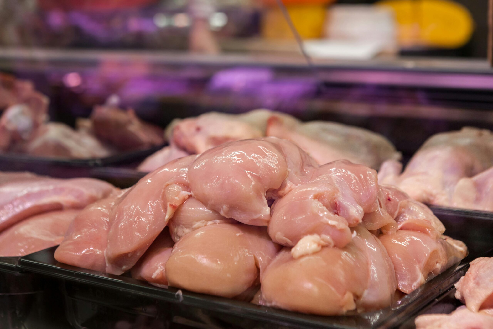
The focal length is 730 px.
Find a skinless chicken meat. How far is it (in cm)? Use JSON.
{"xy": [332, 278], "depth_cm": 67.9}
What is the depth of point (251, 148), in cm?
75.8
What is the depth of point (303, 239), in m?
0.701
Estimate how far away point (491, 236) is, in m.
0.880
